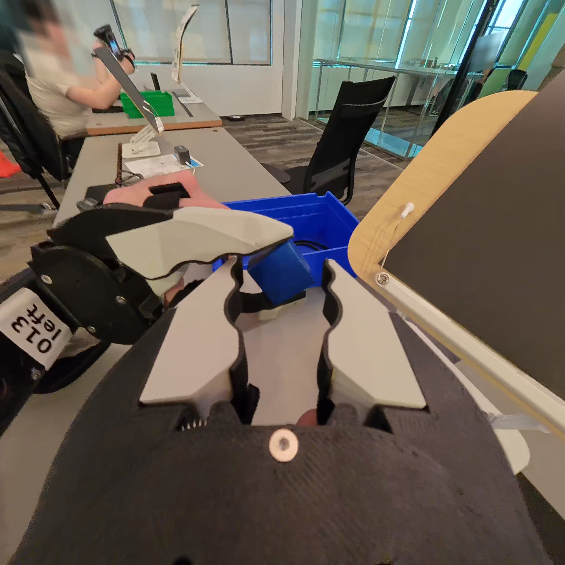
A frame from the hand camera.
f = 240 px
(1) please estimate depth for point (456, 93)
Measure in feet. Answer in a sentence.
Solution: I'd say 4.0 ft.
(2) Can you tell how far point (389, 399) is from the camera (feet)? Answer in a sentence.
Solution: It's about 0.2 ft away.
(3) Which one is closer up, point (534, 175) or point (538, 13)? Answer in a sentence.
Solution: Point (534, 175) is closer.
(4) Estimate the camera's range to point (149, 81). Measure in feet. Tell me briefly.
Solution: Estimated at 11.6 ft.
(5) I'd like to know which is nearer the camera: point (25, 189) or point (507, 238). Tell me briefly.
Solution: point (507, 238)
(6) Distance of point (389, 399) relative to point (456, 93) (feet)? Answer in a sentence.
Solution: My estimate is 5.8 ft.
